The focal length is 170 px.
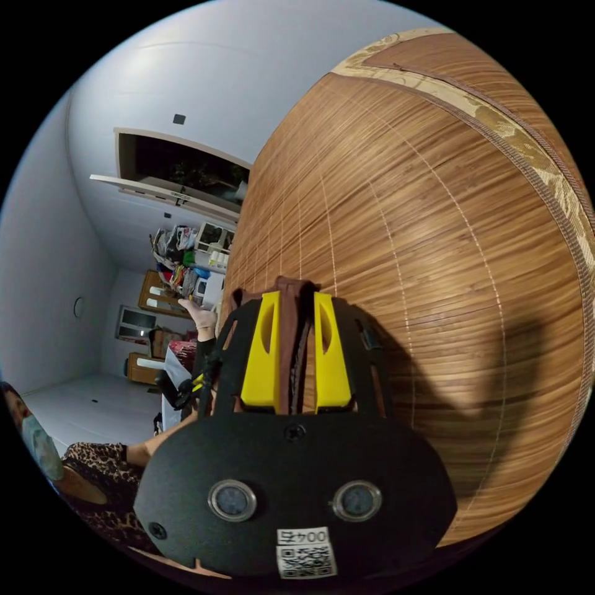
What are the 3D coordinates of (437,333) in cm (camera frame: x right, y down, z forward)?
(10.1, 2.3, 10.2)

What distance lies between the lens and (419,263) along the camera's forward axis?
121mm

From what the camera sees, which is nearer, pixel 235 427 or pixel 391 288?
pixel 235 427

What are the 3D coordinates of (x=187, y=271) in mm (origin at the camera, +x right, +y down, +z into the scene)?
(-1946, -526, 2610)

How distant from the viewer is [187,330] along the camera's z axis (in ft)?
15.473

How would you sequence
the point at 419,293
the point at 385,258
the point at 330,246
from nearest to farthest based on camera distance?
the point at 419,293, the point at 385,258, the point at 330,246

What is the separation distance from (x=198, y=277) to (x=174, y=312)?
2.845m

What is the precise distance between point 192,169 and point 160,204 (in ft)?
3.002

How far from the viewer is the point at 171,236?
2.406 meters

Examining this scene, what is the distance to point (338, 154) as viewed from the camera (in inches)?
9.26

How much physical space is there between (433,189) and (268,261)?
339mm

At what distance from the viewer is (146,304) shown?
156.71 inches

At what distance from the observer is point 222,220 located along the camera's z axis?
8.171 ft

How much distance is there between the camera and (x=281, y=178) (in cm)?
45.4

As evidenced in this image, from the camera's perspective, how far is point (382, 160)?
0.528 feet

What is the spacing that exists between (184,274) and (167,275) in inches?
31.03

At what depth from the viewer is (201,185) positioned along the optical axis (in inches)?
103.11

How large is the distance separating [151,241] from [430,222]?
415.0 centimetres

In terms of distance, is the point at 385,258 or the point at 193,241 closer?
the point at 385,258

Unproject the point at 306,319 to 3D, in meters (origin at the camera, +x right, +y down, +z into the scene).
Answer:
(0.008, 0.022, 0.223)

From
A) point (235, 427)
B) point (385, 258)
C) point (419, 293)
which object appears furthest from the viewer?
point (385, 258)

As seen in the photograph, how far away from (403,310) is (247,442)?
13.9 centimetres
